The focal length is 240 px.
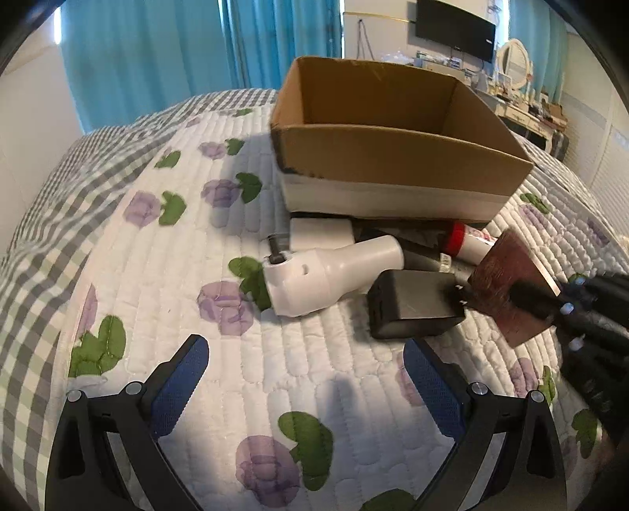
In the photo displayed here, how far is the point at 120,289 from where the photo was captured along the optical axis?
0.393 ft

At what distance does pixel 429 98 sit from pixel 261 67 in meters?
1.97

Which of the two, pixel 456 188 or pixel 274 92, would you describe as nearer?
pixel 456 188

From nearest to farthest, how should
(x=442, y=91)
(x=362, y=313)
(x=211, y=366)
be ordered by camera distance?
(x=211, y=366) → (x=362, y=313) → (x=442, y=91)

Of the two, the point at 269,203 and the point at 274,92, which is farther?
the point at 274,92

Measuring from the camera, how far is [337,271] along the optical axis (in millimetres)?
151

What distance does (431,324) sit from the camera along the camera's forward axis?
0.14 m

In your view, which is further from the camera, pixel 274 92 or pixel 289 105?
pixel 274 92

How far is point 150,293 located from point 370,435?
0.16 metres

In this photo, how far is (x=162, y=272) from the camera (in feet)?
0.50

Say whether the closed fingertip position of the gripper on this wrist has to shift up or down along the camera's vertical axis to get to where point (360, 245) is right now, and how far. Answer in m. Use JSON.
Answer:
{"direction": "up", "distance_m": 0.051}

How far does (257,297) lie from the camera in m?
0.17

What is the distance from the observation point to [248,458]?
10.1cm

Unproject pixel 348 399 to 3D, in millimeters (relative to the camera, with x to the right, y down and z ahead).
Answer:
(26, 78, 128)

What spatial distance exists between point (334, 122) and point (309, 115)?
0.116ft

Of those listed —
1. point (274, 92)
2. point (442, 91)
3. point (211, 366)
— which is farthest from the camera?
point (274, 92)

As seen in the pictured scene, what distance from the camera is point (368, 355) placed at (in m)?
0.15

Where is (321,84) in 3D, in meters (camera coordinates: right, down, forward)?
(0.021, -0.223, 0.230)

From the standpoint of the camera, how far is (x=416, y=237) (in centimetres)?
20.7

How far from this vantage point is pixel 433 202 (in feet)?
0.56

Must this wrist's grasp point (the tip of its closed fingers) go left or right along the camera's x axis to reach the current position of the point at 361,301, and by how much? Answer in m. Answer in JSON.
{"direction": "right", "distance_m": 0.042}

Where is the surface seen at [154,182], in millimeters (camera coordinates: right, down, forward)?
(-147, -85, 193)

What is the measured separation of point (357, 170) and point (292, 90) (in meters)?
0.12

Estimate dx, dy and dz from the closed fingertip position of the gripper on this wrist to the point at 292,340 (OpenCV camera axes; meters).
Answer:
(-0.008, 0.012, 0.024)

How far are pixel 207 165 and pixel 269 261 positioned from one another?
0.17 m

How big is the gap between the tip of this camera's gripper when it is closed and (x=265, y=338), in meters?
0.04

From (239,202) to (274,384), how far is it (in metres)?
0.16
